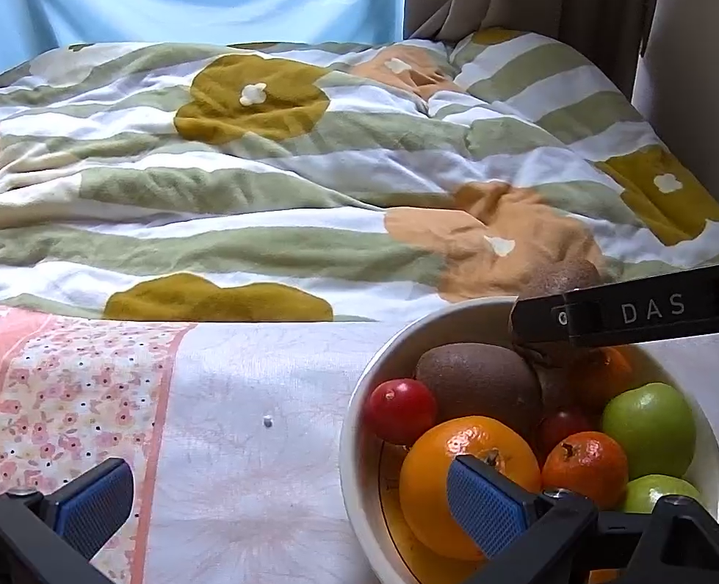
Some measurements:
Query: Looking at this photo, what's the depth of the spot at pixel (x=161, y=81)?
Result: approximately 35.9 in
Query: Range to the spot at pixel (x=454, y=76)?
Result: approximately 42.9 in
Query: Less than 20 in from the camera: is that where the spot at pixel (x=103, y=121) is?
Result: no
